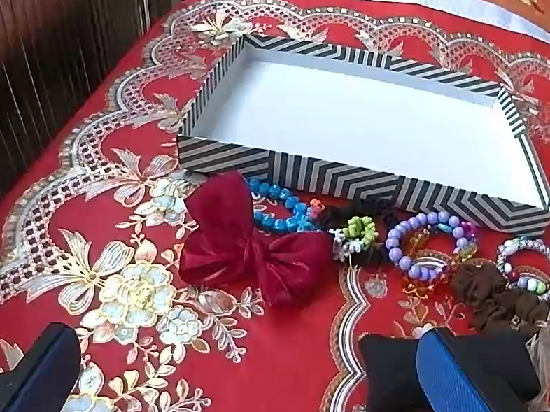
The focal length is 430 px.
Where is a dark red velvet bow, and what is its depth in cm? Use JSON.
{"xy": [227, 250], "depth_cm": 29.0}
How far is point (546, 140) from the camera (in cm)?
43.2
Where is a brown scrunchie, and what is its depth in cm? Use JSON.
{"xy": [499, 308], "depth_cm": 25.9}
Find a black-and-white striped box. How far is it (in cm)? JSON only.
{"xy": [286, 112], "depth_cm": 43.4}
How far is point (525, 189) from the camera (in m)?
0.357
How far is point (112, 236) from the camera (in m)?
0.319
